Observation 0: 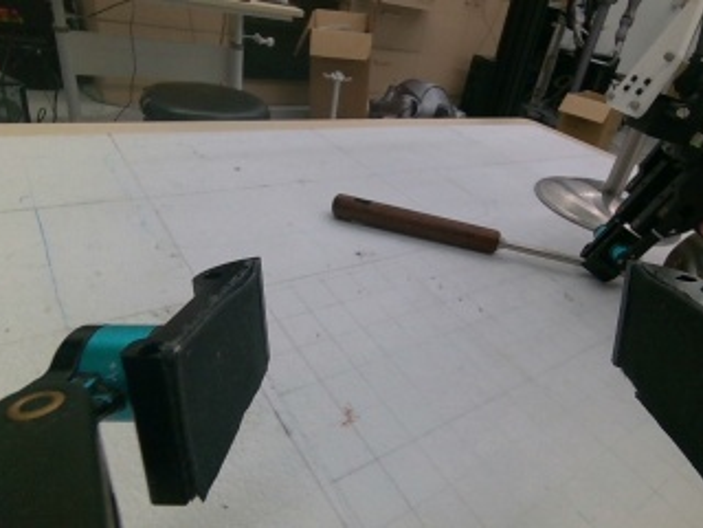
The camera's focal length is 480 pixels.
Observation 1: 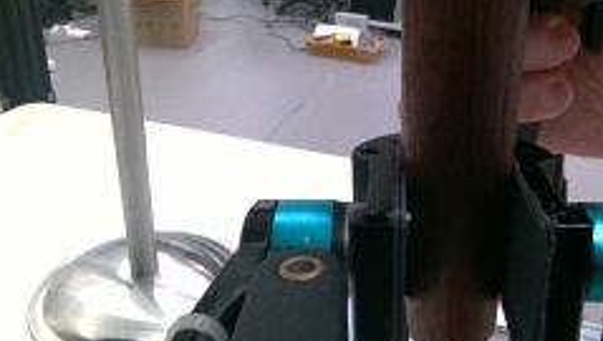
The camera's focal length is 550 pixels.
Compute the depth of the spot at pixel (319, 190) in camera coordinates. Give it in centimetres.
56.0 cm
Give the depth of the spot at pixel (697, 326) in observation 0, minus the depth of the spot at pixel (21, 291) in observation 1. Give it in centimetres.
-35.1 cm
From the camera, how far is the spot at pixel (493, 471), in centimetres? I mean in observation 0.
19.3 cm
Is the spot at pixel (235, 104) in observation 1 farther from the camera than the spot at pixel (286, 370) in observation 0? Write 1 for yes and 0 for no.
1
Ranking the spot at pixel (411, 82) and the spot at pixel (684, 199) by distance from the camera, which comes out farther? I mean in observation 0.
the spot at pixel (411, 82)
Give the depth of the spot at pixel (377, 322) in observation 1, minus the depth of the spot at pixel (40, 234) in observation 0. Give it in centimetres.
-21.2 cm
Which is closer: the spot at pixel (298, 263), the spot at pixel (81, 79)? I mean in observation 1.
the spot at pixel (298, 263)
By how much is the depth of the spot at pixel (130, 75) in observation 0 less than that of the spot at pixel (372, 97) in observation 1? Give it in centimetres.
66.7 cm
